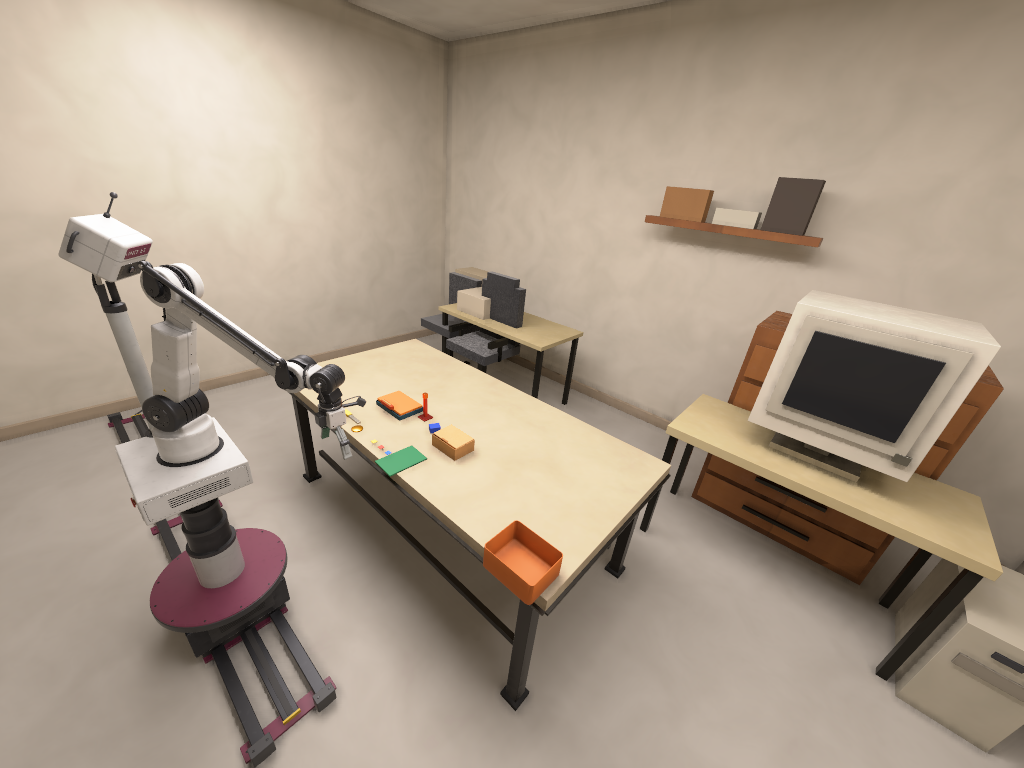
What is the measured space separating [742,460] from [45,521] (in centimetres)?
361.3

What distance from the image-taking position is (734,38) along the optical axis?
8.222ft

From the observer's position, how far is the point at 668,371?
341.2 centimetres

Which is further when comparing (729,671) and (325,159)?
(325,159)

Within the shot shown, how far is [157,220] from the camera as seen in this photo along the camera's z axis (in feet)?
9.400

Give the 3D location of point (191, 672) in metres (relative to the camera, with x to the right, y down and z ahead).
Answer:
(-1.265, 1.138, 1.574)

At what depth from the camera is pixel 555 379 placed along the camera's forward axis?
13.768ft

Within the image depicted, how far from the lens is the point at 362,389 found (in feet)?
7.217

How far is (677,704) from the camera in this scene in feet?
5.344

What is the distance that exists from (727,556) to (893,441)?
111.4 cm

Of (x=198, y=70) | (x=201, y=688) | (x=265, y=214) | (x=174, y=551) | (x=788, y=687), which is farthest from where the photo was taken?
(x=265, y=214)

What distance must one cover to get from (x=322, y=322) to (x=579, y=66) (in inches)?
127.15

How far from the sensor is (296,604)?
6.077ft

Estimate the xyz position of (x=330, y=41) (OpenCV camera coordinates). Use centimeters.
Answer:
(-147.4, -278.1, 324.0)

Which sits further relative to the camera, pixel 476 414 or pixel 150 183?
pixel 150 183

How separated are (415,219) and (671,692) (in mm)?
4484

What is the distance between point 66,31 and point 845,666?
5289mm

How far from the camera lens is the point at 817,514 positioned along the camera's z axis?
2.262 metres

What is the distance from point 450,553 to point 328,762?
93.6cm

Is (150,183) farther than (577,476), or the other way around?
(150,183)

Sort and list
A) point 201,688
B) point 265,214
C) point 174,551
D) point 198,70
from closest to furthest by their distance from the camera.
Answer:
point 201,688 < point 174,551 < point 198,70 < point 265,214

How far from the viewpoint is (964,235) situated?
6.936ft

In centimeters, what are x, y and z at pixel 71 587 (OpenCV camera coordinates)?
(-201.8, 93.2, 182.8)
